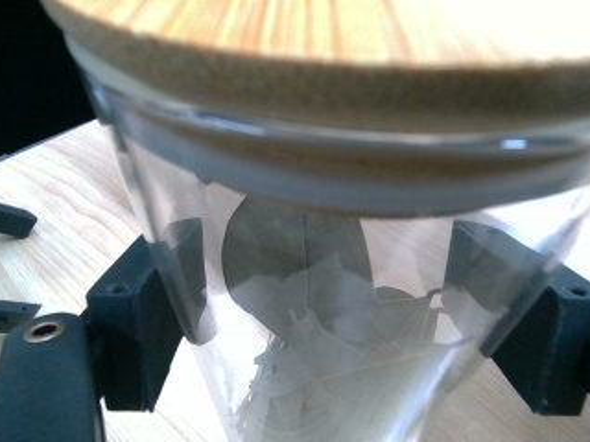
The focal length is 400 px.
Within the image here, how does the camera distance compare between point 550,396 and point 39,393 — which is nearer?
point 39,393

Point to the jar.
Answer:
(332, 277)

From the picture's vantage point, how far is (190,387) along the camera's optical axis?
24.9 centimetres

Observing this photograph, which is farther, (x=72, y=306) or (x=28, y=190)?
(x=28, y=190)

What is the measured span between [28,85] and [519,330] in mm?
1327

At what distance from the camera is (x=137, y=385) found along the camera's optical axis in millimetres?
74

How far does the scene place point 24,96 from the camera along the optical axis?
1.09 metres

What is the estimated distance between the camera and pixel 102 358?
70 mm

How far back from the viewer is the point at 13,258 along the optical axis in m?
0.32

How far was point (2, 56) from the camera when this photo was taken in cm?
99.4

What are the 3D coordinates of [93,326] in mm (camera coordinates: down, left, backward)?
(19, 36, -71)

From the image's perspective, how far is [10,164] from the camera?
1.297ft

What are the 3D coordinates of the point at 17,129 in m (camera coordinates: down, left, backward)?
(-0.263, 0.799, -1.131)

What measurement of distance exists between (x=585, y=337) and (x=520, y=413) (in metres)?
0.21

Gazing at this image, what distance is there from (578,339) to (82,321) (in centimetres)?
8.9

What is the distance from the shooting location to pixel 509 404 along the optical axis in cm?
24.8

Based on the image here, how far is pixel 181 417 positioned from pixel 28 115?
1209 mm

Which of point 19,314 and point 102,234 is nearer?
point 19,314
